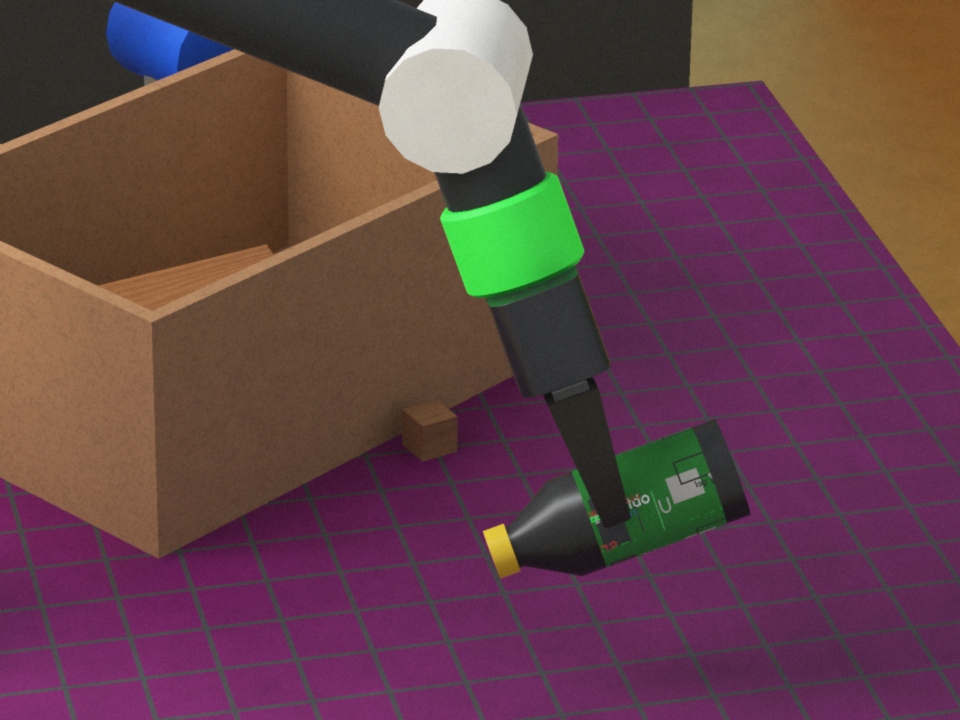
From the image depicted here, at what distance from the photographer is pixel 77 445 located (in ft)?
8.462

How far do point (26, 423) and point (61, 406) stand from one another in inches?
1.71

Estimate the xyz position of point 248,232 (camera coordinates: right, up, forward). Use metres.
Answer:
(-0.168, 0.092, 2.910)

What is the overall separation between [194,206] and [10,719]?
568 millimetres

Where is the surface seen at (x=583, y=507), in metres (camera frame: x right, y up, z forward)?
(0.061, -0.086, 2.354)

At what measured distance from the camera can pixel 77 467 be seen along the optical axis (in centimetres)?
258.7

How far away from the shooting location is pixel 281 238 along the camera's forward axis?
294.0 cm

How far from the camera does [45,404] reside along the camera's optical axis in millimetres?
2587

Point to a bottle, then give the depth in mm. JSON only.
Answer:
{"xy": [658, 499], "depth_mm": 2353}

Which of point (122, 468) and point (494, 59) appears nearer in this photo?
point (494, 59)

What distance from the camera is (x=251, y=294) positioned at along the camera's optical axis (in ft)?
8.347

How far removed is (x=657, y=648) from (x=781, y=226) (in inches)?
23.62

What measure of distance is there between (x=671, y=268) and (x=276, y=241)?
11.38 inches

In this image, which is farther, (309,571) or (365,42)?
(309,571)

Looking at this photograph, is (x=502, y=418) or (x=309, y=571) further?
(x=502, y=418)

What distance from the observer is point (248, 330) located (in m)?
2.554

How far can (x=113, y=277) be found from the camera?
2.817 m

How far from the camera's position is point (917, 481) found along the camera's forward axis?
2.661 metres
